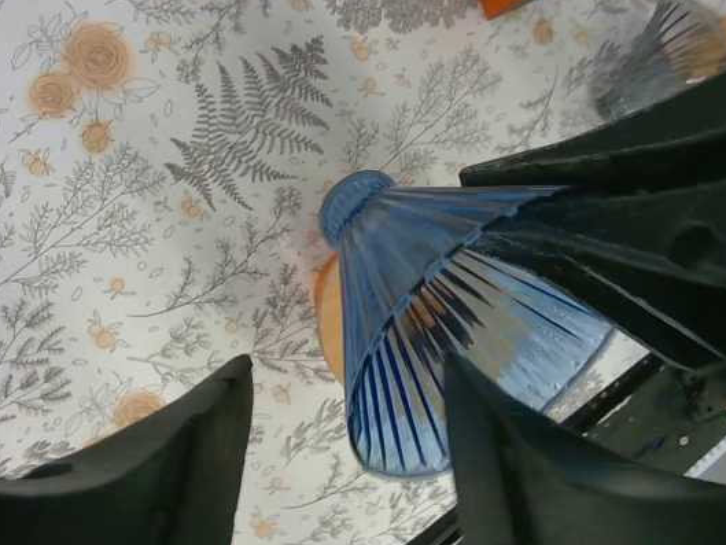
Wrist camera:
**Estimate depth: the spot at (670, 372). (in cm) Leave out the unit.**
53.2

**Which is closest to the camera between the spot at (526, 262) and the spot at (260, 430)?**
spot at (526, 262)

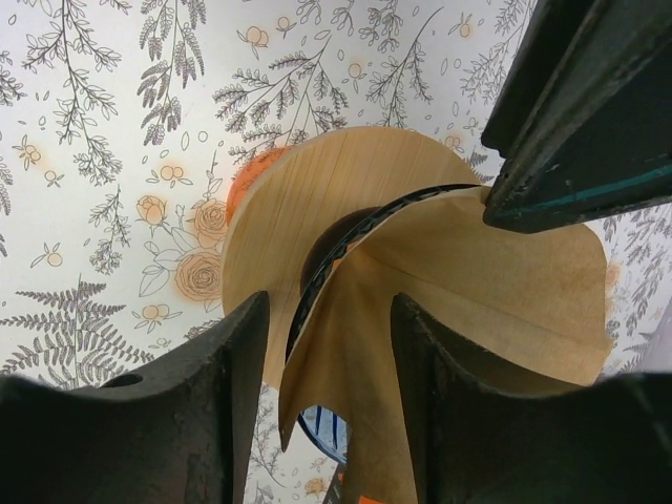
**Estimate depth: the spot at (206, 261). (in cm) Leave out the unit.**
28.6

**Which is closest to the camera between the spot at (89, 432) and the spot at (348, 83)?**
spot at (89, 432)

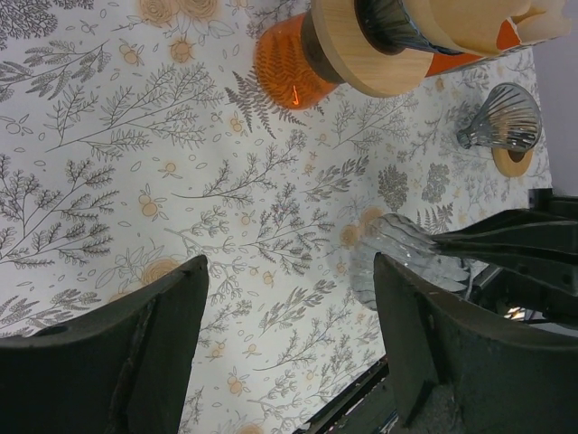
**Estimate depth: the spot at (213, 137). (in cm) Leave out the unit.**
34.3

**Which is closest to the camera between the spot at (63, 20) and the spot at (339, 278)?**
spot at (63, 20)

